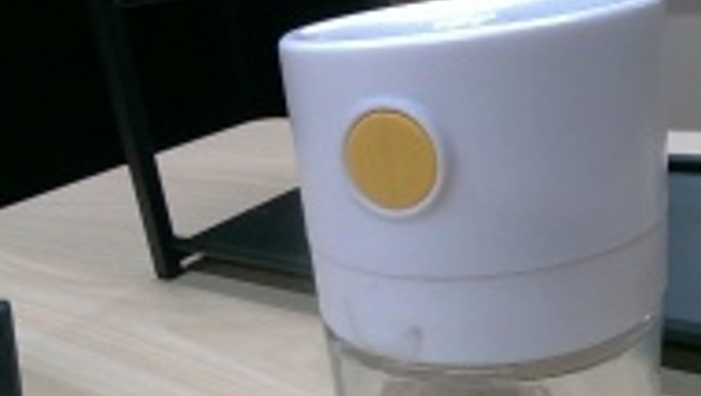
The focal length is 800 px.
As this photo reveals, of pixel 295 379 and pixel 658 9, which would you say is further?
pixel 295 379

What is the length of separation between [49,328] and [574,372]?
0.28 m

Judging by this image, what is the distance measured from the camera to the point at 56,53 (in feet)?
4.71

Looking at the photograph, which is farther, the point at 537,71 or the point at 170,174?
the point at 170,174

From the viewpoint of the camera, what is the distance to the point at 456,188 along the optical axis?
0.10 m

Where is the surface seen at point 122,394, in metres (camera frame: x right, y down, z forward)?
(-0.080, 0.069, 0.273)

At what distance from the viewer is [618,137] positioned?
0.11 meters

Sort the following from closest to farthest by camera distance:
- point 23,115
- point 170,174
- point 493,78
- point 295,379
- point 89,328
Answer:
point 493,78, point 295,379, point 89,328, point 170,174, point 23,115

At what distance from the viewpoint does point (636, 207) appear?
11.3 cm

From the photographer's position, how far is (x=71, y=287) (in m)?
0.38

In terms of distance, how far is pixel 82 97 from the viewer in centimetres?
148.7

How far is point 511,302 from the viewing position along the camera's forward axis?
11.0cm

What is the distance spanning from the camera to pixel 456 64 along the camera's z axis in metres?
0.10

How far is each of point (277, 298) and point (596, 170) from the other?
0.25 meters

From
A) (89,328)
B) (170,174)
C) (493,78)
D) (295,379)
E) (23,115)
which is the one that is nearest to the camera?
(493,78)

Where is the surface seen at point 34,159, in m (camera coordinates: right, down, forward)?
(-0.560, -0.067, 1.415)

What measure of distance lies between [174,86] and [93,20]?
1.27 metres

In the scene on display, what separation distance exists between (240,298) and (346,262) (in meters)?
0.23

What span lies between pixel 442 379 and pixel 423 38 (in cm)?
4.9

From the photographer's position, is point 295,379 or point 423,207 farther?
point 295,379

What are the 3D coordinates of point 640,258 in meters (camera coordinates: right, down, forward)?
(0.042, 0.009, 0.116)

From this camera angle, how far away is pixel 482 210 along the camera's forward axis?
0.11m
